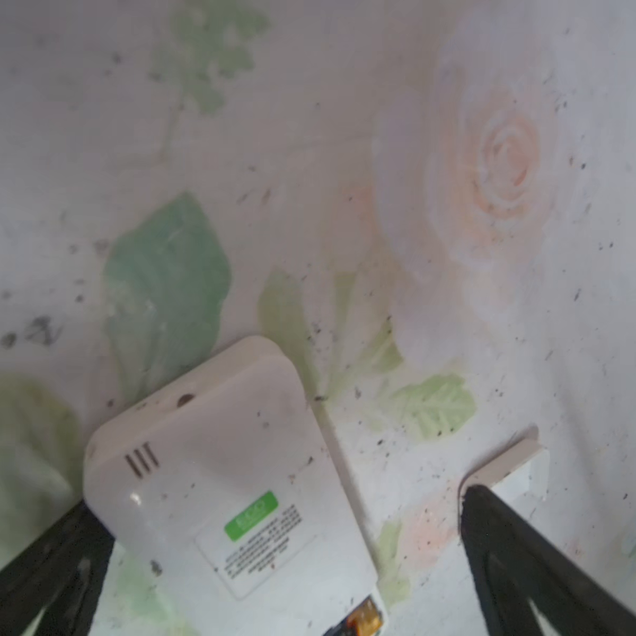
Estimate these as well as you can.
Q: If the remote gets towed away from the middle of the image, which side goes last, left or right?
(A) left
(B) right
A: B
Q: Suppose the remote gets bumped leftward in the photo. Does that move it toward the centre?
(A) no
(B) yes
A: A
